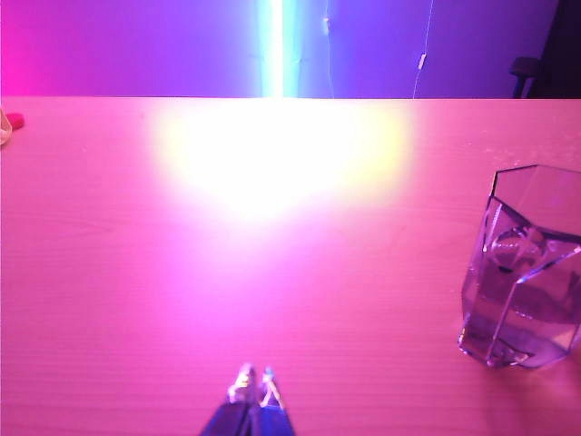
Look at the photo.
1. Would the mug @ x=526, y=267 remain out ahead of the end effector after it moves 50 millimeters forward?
Yes
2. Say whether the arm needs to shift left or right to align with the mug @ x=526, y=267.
Right
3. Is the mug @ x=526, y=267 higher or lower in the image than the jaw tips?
Higher
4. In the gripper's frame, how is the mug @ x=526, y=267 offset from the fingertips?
113 millimeters to the right, 33 millimeters down, 93 millimeters forward
